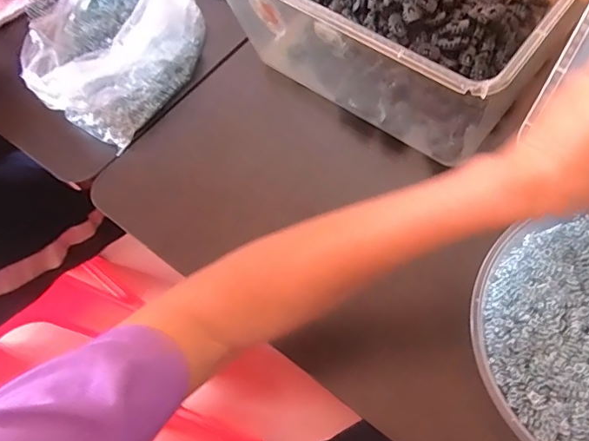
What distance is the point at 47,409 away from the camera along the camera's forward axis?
0.741 feet

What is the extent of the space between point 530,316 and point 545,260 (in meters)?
0.051

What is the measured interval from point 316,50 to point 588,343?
0.378 metres

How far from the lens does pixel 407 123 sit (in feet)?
1.516

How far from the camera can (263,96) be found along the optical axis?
532mm

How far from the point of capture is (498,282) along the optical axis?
369 mm

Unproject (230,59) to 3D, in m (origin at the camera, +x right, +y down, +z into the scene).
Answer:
(-0.064, -0.176, 0.570)

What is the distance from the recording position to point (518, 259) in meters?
0.375

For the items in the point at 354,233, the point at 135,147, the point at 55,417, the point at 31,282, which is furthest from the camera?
the point at 31,282

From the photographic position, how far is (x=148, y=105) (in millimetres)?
548

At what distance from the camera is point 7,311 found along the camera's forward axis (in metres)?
0.794

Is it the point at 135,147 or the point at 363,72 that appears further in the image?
the point at 135,147

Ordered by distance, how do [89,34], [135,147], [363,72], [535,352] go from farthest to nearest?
[89,34], [135,147], [363,72], [535,352]

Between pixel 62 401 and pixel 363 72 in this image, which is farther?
pixel 363 72

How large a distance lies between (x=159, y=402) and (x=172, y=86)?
0.394m

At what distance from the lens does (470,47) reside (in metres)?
0.451

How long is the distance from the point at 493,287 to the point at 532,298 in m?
0.032

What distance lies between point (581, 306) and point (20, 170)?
831 mm

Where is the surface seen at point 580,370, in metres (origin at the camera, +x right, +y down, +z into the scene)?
(0.211, 0.111, 0.322)

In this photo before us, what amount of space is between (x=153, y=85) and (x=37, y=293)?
1.484 feet

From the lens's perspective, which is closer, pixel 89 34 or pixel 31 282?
pixel 89 34

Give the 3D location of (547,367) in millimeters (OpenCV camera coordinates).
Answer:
(189, 110, 330)

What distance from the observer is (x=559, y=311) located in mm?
345
